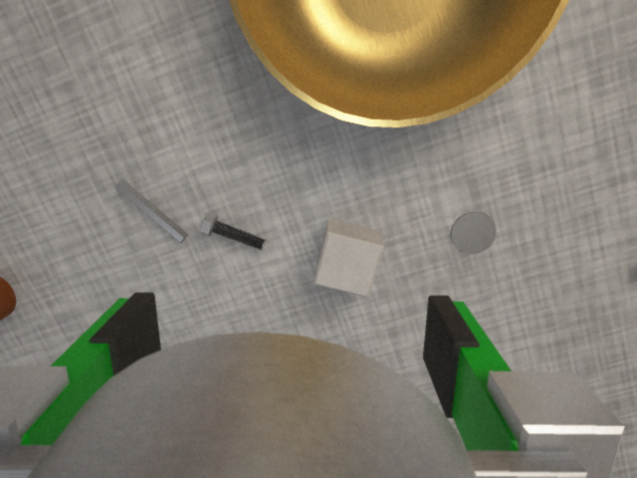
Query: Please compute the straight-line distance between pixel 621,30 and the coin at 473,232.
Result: Around 12.1 centimeters, point to point.
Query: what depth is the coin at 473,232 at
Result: 24.8 centimeters, roughly.
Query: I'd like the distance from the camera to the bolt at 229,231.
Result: The depth is 24.9 centimeters.
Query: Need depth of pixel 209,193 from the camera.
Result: The camera is 25.2 centimeters from pixel 209,193.
